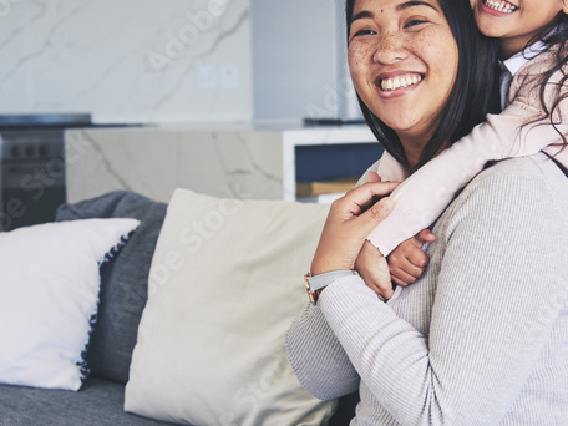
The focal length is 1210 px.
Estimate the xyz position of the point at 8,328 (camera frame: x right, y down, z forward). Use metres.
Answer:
(-0.60, 0.25, 2.61)

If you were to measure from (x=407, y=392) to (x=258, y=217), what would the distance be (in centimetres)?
108

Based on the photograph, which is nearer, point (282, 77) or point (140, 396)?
point (140, 396)

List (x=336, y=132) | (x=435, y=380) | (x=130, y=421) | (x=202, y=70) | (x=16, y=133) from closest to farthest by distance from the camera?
1. (x=435, y=380)
2. (x=130, y=421)
3. (x=336, y=132)
4. (x=16, y=133)
5. (x=202, y=70)

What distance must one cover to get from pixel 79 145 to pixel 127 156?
1.06 ft

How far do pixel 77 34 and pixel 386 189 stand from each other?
528cm

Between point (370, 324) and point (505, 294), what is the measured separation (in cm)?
17

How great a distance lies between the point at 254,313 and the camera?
88.1 inches

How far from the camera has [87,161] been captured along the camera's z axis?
4.52 m

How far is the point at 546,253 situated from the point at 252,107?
20.4 feet

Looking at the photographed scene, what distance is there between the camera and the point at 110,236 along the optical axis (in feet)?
8.99

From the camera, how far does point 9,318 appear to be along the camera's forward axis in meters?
2.62

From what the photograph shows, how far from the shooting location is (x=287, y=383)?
2.12 m

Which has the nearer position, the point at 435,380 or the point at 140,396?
the point at 435,380

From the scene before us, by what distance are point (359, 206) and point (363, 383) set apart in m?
0.23

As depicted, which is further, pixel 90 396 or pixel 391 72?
pixel 90 396

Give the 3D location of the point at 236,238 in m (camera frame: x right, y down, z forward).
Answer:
(-0.09, 0.05, 2.36)

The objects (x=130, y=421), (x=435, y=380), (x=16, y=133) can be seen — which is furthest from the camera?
(x=16, y=133)

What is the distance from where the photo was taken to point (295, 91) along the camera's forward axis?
7868 mm

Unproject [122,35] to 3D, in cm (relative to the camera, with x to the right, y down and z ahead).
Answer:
(-90, -99, 676)

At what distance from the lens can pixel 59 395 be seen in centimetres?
255

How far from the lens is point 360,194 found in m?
1.56

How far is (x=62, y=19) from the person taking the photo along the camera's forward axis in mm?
6539
